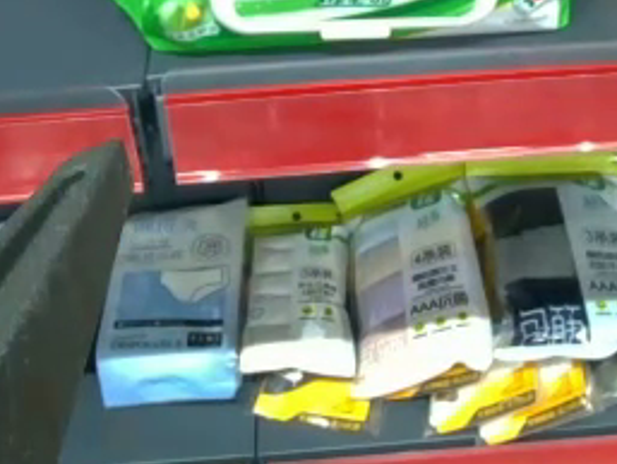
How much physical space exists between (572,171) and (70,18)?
509 mm

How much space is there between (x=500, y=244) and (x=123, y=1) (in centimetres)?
43.5

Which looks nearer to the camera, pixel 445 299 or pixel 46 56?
pixel 46 56

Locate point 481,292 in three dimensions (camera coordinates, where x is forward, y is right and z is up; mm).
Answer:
(668, 148, -51)

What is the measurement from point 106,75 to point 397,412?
1.451 ft

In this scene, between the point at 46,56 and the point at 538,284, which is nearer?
the point at 46,56

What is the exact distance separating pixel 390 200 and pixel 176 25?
461mm

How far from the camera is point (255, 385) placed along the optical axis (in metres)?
0.710

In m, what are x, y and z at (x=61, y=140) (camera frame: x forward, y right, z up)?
(0.340, -0.104, 0.039)

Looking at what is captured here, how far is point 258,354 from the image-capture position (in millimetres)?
695

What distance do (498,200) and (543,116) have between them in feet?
1.299

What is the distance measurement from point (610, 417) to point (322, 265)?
0.287 m

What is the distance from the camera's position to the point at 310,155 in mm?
340

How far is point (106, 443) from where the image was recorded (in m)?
0.700

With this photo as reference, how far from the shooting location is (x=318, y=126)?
335 millimetres

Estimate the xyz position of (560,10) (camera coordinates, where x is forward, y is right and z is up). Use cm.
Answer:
(33.3, 11.0, 9.6)

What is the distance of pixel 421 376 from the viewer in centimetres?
65.4

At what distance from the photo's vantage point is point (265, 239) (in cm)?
76.8

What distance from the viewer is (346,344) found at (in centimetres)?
69.5

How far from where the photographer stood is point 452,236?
713 mm

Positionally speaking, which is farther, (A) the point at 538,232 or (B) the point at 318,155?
(A) the point at 538,232
